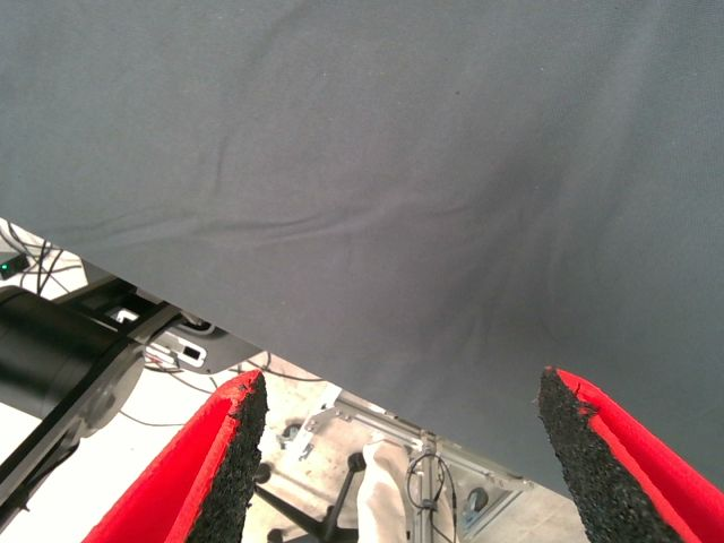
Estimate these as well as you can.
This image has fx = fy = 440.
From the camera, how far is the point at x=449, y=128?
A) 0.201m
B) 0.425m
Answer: A) 0.201m
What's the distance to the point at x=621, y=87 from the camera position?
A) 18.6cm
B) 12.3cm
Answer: A) 18.6cm
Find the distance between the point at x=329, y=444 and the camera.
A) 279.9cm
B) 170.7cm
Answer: B) 170.7cm
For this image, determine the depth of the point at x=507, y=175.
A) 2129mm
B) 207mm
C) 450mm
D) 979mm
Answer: B) 207mm
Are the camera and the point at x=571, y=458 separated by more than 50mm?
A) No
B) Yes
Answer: B) Yes
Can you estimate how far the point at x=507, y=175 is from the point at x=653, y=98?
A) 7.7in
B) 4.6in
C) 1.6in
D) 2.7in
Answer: D) 2.7in
